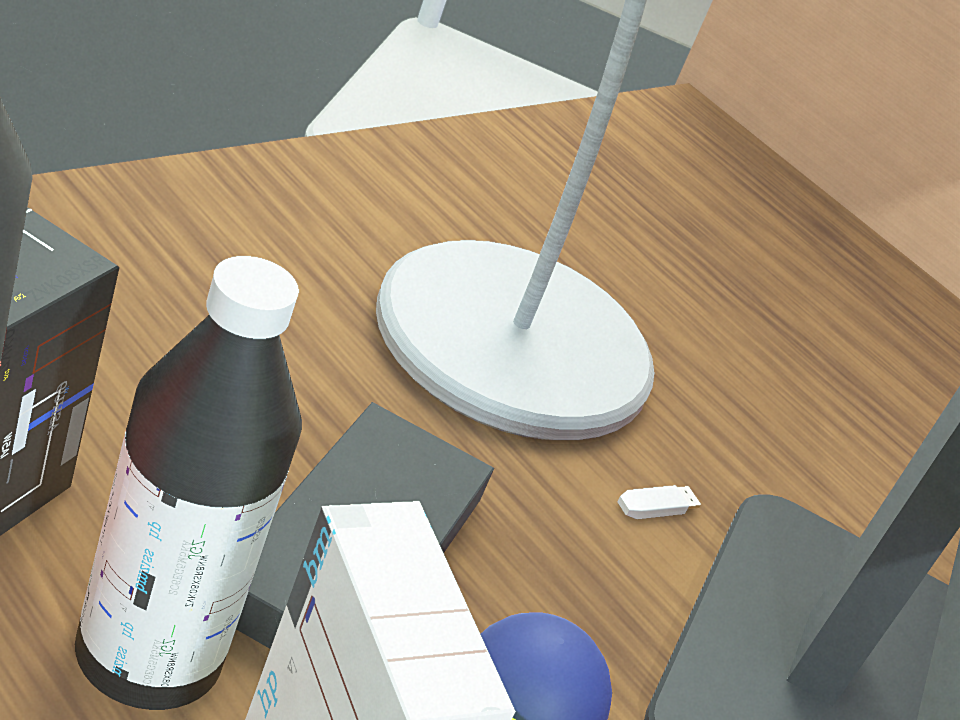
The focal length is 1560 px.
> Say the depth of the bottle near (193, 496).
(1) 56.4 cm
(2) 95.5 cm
(1) 56.4 cm
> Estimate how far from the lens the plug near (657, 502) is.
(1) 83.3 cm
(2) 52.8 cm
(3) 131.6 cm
(1) 83.3 cm
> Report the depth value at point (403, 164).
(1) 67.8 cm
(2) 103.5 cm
(2) 103.5 cm
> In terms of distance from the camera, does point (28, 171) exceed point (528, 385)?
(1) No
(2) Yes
(1) No
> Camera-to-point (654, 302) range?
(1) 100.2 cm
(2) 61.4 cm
(1) 100.2 cm
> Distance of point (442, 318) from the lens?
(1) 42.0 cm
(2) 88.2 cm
(2) 88.2 cm
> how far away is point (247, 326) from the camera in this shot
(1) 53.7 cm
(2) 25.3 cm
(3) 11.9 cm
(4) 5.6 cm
(1) 53.7 cm
